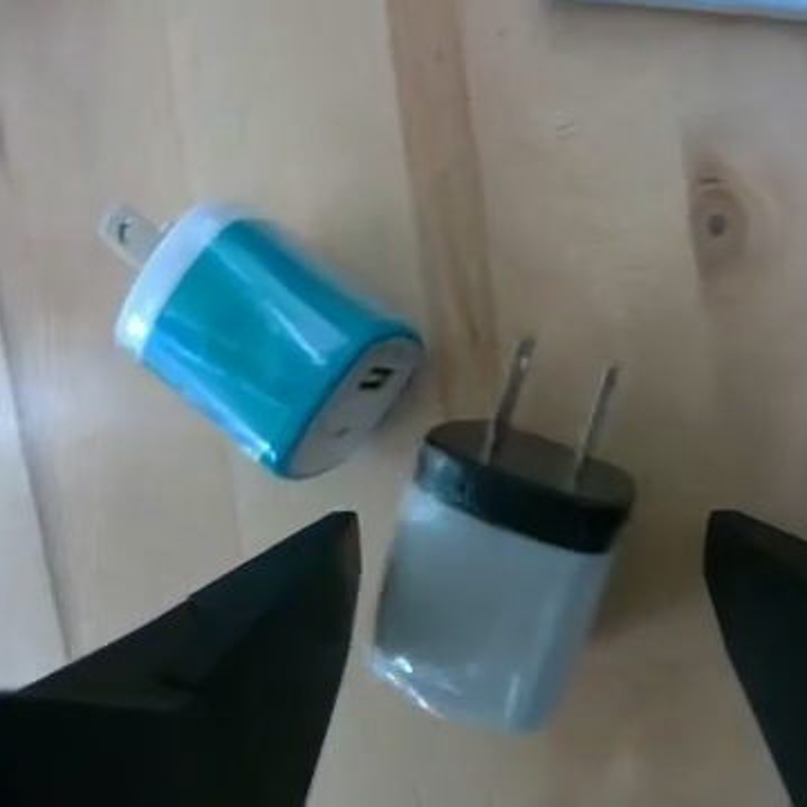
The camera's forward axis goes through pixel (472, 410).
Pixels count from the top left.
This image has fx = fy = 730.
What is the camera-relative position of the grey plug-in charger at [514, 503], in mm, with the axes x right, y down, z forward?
(5, 11, 88)

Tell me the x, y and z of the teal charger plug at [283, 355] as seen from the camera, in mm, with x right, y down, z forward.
(-25, -7, 98)

